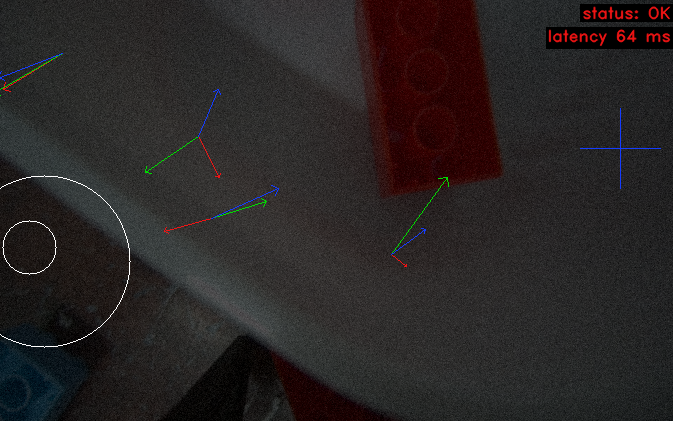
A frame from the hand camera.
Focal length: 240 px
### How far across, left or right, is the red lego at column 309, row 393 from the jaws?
Left: 0.005 metres

